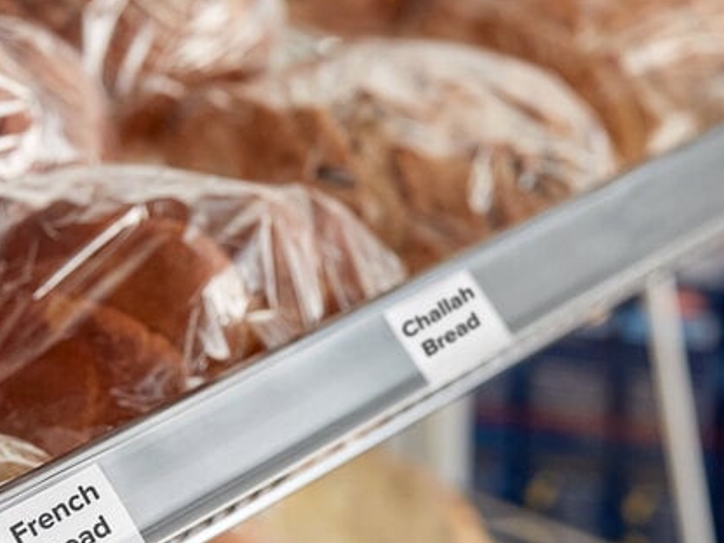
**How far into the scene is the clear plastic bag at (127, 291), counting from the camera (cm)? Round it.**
94 centimetres.

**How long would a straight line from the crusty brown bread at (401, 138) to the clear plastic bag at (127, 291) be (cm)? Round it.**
24 centimetres.

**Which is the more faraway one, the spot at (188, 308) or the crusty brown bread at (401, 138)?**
The crusty brown bread at (401, 138).

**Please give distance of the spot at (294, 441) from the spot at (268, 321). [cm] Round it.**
10 centimetres.

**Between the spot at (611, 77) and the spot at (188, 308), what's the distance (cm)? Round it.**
47 centimetres.

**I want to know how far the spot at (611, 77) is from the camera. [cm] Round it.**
133 centimetres.

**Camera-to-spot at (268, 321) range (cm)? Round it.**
96 centimetres.

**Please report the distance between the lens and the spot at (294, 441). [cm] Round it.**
87 centimetres.

